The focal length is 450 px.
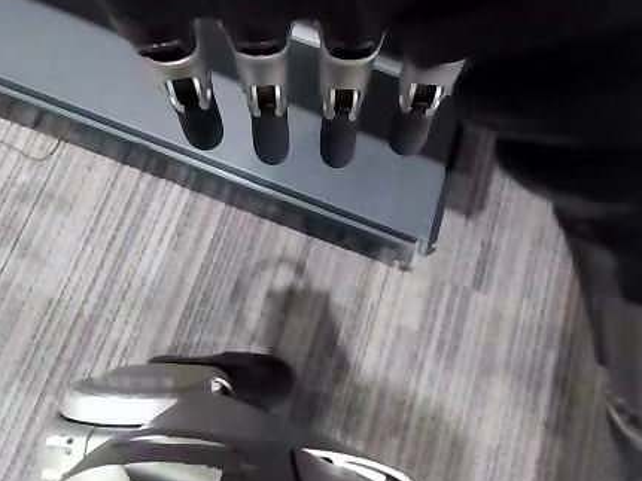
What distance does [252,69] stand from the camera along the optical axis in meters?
0.139

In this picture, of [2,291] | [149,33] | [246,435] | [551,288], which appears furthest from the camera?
[551,288]

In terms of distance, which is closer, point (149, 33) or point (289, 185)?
point (149, 33)

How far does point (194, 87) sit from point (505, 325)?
0.612 metres

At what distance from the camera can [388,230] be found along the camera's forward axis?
1.611 ft

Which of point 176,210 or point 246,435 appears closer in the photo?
point 246,435

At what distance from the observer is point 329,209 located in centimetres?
48.8

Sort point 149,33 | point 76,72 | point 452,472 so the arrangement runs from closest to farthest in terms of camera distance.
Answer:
point 149,33
point 76,72
point 452,472

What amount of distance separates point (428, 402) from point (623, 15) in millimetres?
607

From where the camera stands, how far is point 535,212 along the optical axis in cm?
68.8

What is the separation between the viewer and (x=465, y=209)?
2.205 ft

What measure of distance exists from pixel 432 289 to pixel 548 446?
265 mm

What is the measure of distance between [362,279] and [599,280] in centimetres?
53.7

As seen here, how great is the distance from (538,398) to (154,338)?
524mm

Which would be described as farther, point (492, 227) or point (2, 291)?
point (492, 227)

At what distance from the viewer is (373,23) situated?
0.074m

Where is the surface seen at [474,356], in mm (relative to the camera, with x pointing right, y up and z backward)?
(214, -161, -623)

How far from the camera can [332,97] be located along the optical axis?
0.155 meters

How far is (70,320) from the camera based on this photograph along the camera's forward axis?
55.0cm

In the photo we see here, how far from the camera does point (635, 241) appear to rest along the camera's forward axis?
0.076 metres

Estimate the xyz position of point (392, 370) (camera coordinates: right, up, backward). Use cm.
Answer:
(9.7, -17.4, -60.2)

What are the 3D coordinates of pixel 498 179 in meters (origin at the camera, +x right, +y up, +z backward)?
(0.268, 0.091, -0.691)
